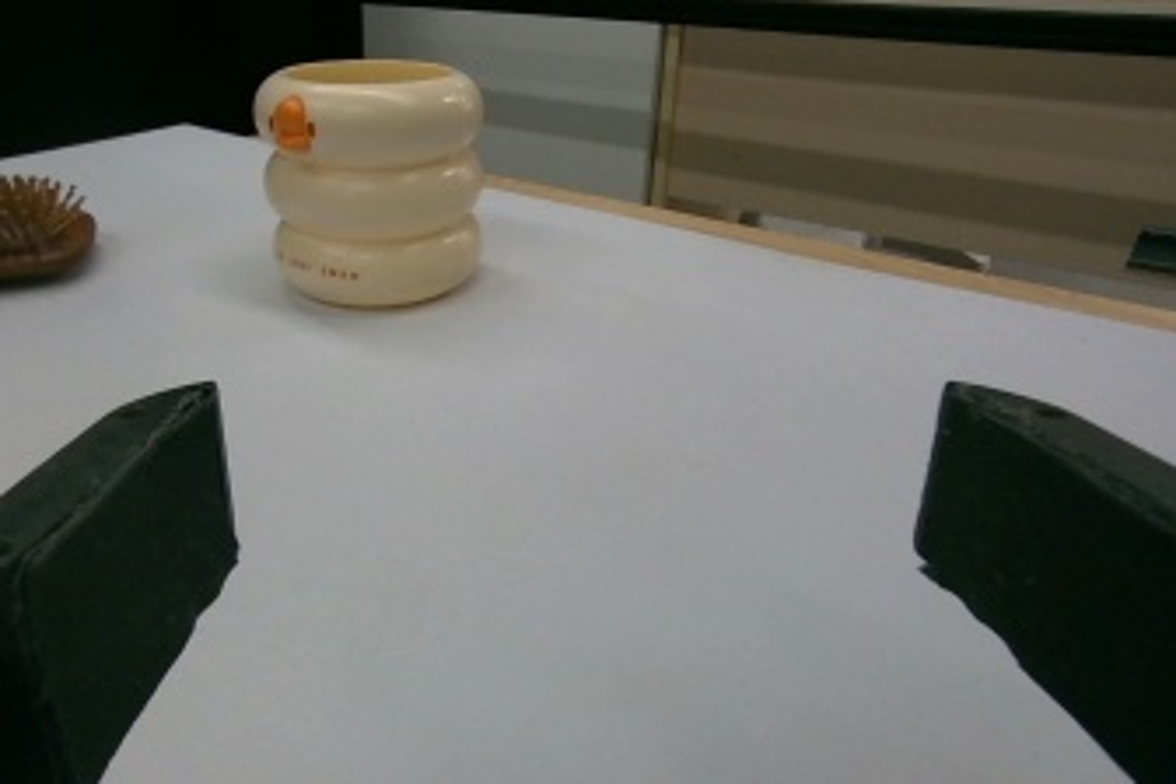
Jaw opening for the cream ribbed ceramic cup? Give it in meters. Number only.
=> 0.096
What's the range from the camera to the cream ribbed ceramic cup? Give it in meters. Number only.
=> 0.311
